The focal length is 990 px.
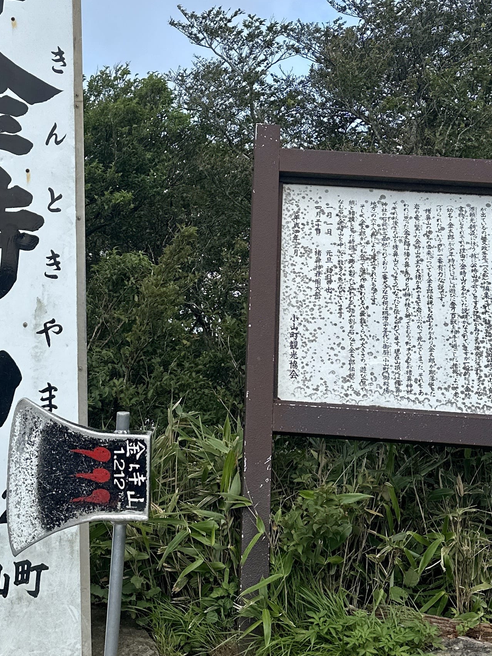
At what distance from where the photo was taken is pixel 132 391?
10865 millimetres

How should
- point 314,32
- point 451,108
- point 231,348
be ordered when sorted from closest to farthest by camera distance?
point 231,348, point 451,108, point 314,32

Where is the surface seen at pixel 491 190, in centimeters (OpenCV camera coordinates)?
(144, -81, 582)

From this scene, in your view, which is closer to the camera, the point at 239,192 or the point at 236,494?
the point at 236,494

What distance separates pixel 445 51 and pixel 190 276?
22.7 ft

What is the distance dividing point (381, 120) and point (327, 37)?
3229 mm

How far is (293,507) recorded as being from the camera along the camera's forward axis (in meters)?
5.48

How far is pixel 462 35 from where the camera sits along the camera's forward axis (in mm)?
16365

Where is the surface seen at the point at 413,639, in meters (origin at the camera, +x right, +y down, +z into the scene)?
(0.77, 1.43, 4.97)

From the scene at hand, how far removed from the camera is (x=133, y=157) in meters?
15.8

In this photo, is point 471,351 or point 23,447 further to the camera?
point 471,351

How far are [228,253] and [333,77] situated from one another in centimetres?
451

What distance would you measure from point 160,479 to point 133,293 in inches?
274

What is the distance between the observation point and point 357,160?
18.9 feet

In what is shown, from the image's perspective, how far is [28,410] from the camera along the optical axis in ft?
11.3

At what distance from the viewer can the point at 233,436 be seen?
6.34 meters

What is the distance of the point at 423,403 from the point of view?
18.0 ft

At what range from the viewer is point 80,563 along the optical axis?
15.7 ft

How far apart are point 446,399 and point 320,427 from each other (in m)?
0.71

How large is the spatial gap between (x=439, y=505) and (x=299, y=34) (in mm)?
13226

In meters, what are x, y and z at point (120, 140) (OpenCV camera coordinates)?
(-2.05, -3.05, 15.79)

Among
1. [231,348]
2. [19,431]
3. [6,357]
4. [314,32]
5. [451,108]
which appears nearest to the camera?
[19,431]

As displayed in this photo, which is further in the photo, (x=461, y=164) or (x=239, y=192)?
(x=239, y=192)
